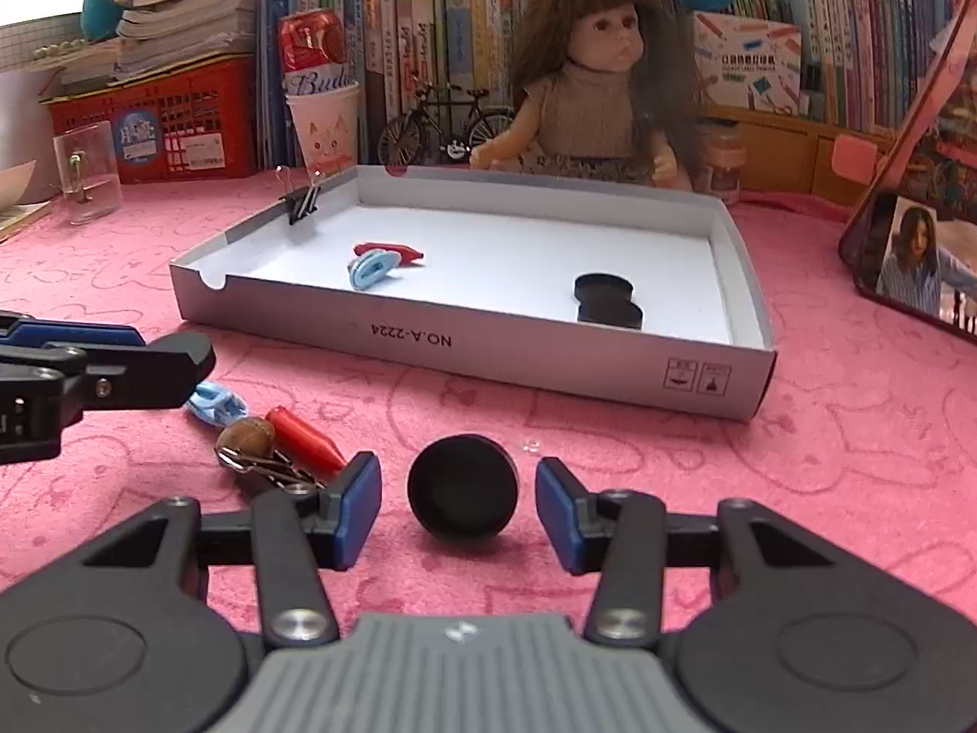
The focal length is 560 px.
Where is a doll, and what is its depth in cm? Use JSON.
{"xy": [600, 65], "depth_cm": 42.5}
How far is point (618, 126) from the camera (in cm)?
45.1
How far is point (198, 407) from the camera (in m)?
0.21
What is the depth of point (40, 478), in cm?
17.9
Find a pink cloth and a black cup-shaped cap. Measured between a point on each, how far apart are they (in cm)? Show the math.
Pink cloth: pixel (889, 434), depth ≈ 19.5 cm
Black cup-shaped cap: pixel (463, 484), depth ≈ 14.7 cm
Offset across the image ≈ 19.5 cm
Depth offset = 19.5 - 14.7 = 4.8 cm
Total distance = √(offset across the image² + depth offset²) = √(19.5² + 4.8²) = 20.1 cm
